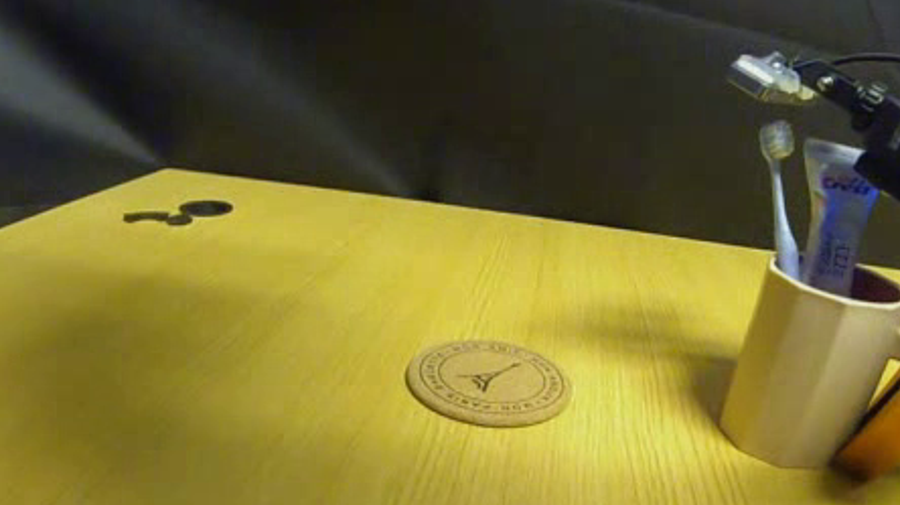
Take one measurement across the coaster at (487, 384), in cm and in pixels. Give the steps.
Actual span ≈ 9.2 cm
Edges: (408, 376), (568, 389)
Span in the image = √((568 - 408)² + (389 - 376)²) = 161 px
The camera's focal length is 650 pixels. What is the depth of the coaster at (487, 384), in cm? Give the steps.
Distance from the camera = focal length · actual span / span in the image = 650 · 9.2 / 161 = 37.1 cm
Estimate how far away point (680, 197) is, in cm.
64.6
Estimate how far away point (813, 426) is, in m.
0.290
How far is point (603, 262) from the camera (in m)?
0.586
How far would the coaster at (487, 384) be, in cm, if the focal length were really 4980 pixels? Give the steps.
Distance from the camera = focal length · actual span / span in the image = 4980 · 9.2 / 161 = 284.6 cm
